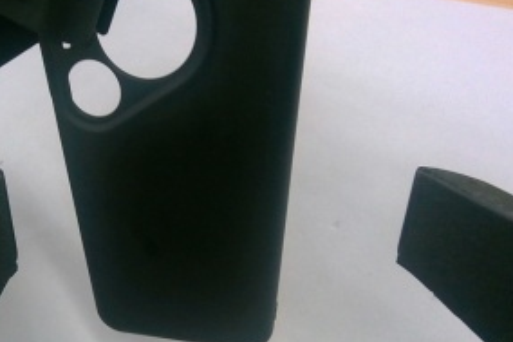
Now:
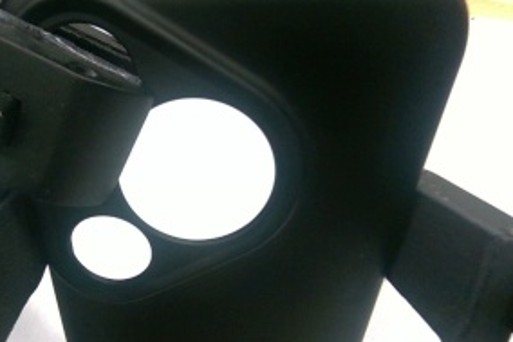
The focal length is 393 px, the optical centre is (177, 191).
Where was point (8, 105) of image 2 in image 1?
moved
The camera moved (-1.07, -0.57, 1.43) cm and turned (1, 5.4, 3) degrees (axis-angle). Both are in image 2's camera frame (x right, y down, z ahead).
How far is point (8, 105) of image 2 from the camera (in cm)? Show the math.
In image 1: it moved, so can't triangulate
Estimated depth ≈ 5.6 cm
